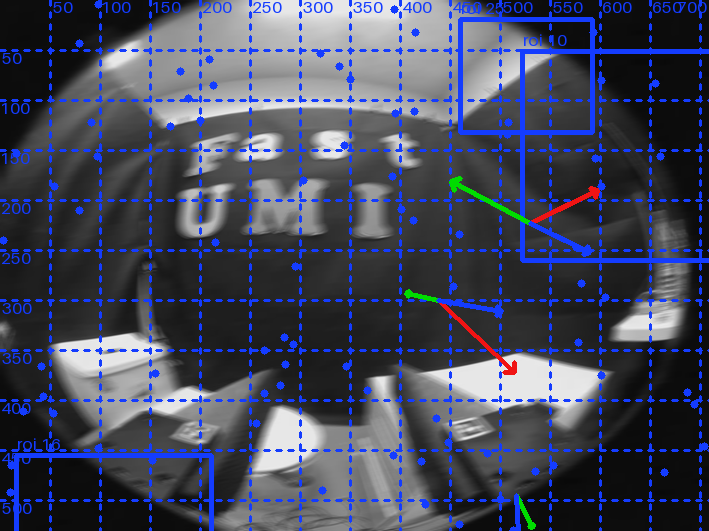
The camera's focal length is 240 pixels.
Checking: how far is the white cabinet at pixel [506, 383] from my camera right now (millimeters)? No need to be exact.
463 millimeters
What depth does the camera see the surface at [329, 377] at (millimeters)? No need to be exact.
1134 millimeters
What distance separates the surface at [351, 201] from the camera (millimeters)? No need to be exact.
1187 millimeters
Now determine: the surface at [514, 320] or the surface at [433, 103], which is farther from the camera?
the surface at [433, 103]
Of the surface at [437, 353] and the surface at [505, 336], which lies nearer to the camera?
the surface at [505, 336]
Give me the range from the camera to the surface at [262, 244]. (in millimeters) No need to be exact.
1137 millimeters
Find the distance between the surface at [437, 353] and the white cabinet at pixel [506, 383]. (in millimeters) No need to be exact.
728 millimeters
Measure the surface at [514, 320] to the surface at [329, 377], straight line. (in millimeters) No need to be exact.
979 millimeters
